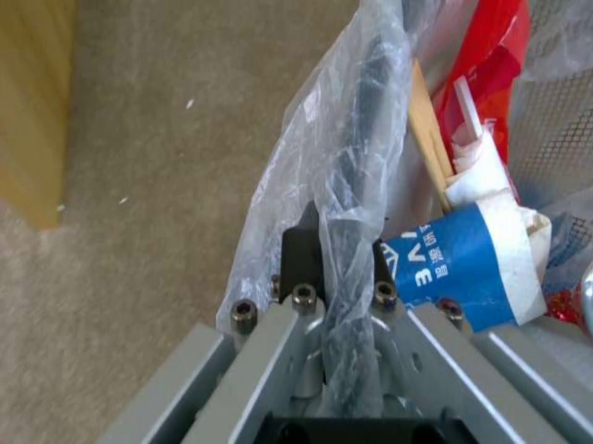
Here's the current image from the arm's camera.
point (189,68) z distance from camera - 500 mm
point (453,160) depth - 150 mm
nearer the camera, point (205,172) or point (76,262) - point (76,262)
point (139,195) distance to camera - 412 mm
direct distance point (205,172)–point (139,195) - 92 mm
